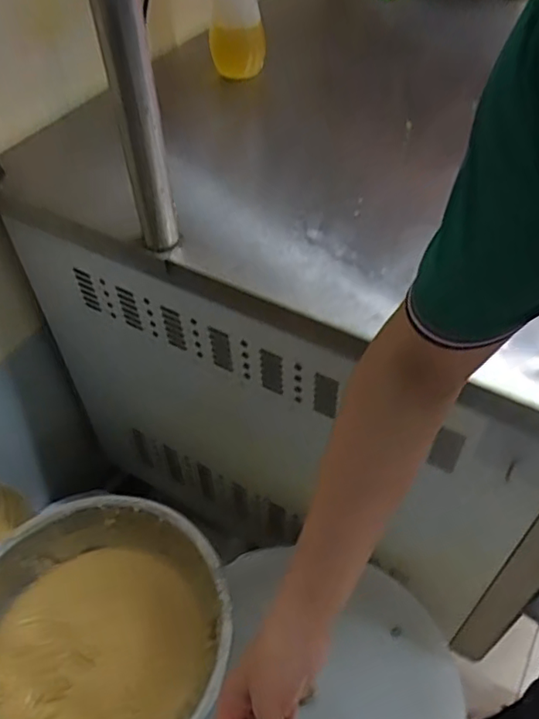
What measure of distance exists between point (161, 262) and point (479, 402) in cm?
34.8

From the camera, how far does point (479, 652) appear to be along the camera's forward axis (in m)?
0.903

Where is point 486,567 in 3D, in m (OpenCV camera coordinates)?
(0.267, 0.256, 0.716)

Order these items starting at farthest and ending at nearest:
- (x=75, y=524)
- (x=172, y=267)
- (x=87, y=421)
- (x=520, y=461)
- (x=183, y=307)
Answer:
(x=87, y=421) > (x=75, y=524) > (x=183, y=307) > (x=172, y=267) > (x=520, y=461)

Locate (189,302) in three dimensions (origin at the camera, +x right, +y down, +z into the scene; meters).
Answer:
(-0.090, -0.064, 0.670)

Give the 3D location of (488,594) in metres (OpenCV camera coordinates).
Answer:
(0.287, 0.308, 0.760)

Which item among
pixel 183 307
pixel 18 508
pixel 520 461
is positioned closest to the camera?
pixel 520 461

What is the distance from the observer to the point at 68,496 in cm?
115.9

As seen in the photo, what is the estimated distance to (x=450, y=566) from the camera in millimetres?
753

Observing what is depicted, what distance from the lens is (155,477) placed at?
109.9 cm

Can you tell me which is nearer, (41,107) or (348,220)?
(348,220)

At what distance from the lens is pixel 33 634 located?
0.725 m

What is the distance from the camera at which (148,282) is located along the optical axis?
2.267 ft

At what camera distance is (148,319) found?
0.759m

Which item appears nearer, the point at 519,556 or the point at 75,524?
the point at 519,556

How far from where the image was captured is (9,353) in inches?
38.21

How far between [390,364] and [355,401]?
3.8 cm

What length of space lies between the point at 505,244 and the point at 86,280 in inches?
22.42

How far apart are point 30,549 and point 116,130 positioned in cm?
57.1

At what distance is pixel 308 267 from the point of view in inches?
23.57

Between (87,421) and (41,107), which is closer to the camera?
(41,107)

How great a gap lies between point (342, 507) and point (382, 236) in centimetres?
30.4

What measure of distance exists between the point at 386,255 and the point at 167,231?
224mm
